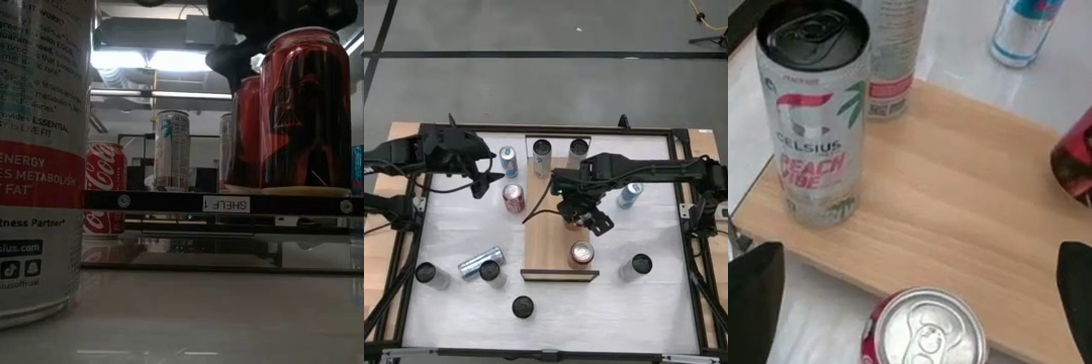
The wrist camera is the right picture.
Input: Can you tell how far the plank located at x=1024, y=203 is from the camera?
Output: 373 millimetres
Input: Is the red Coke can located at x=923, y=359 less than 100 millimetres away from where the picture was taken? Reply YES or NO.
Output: NO
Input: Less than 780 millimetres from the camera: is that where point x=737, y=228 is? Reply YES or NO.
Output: YES
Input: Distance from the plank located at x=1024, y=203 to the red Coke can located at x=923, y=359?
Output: 180 millimetres
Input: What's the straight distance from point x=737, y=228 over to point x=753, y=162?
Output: 95 millimetres
